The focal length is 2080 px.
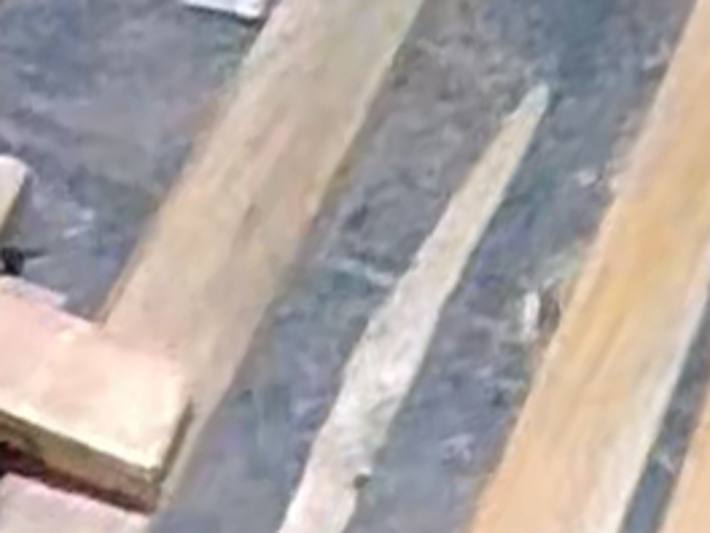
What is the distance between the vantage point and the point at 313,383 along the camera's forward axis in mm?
582

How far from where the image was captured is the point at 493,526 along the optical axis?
21.26 inches

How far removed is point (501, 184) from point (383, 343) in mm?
67

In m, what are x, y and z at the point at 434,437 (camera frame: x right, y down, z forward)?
(0.022, 0.048, 0.577)

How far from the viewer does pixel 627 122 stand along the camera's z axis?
642 mm

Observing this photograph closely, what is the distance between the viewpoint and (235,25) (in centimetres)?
66.1

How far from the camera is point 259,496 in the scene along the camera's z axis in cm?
56.0

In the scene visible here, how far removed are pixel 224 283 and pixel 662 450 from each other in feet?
0.42

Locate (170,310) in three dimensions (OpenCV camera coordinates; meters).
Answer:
(-0.050, 0.012, 0.564)

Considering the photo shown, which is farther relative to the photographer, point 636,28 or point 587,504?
point 636,28

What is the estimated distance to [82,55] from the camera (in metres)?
0.66

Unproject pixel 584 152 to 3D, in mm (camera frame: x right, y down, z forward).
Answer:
(70, -35, 636)

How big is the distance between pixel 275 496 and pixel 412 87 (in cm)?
14.7

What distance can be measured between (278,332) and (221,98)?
76mm

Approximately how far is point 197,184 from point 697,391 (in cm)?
15.3

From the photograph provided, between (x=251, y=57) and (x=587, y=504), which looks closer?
(x=587, y=504)

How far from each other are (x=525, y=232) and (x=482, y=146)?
1.49 inches

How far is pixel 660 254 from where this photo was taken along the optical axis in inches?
23.62

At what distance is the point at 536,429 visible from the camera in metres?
0.57

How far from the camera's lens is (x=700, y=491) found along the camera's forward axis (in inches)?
21.72
